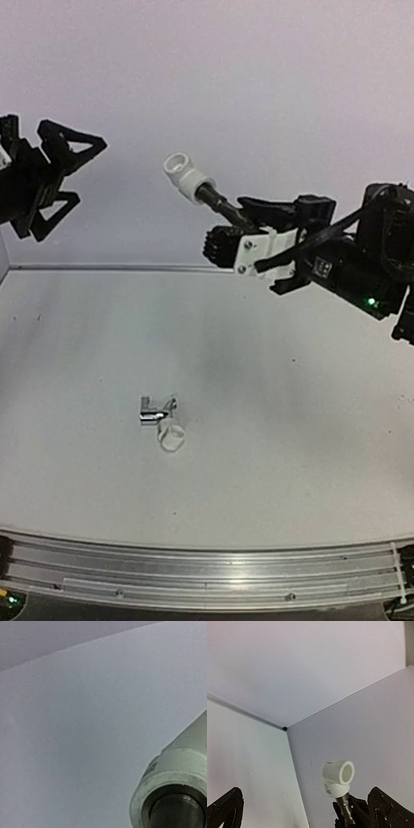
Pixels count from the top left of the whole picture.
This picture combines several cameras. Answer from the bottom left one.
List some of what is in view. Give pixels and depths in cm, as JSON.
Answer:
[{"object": "white elbow fitting", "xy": [192, 784], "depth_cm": 11.8}]

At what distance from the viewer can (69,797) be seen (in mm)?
685

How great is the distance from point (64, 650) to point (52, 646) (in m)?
0.03

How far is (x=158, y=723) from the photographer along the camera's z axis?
2.284ft

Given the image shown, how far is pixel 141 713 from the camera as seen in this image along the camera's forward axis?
71.8cm

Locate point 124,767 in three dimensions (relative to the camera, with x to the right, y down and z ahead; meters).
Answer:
(0.042, 0.086, 0.676)

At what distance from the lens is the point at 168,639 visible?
0.79 metres

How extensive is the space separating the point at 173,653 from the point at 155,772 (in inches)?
26.77

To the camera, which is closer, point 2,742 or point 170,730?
point 170,730

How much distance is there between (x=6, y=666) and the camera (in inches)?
34.59

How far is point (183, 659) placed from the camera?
2.454 ft

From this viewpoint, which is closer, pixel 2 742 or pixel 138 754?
pixel 138 754

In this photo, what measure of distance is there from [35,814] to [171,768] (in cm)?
61.6

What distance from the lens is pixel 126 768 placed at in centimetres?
67.5

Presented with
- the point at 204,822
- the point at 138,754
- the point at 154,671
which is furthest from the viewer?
the point at 154,671

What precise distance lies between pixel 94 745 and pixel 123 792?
0.12 meters

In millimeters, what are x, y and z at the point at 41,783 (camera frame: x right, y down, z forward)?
(-133, 123, 715)

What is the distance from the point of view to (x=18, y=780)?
73.6 centimetres
